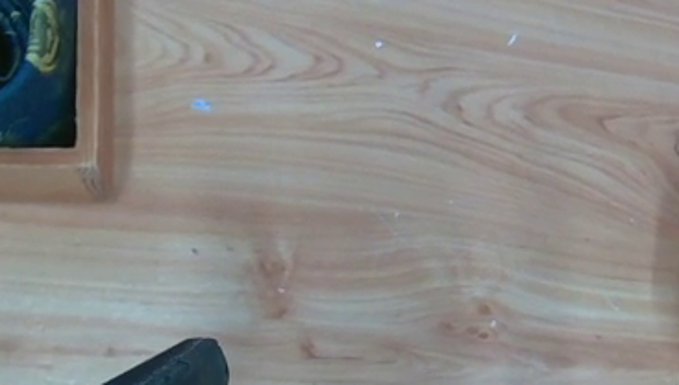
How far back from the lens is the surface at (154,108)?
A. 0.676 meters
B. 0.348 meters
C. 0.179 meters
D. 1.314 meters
B.
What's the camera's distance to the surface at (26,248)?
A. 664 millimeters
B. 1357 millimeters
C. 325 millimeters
C.
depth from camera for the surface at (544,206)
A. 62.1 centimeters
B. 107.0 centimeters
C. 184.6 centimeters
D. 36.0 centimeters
D.
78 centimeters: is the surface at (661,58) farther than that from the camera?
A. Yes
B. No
B.
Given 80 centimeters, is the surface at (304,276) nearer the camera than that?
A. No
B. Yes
B.
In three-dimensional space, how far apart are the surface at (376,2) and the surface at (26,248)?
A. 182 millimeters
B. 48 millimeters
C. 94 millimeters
A.
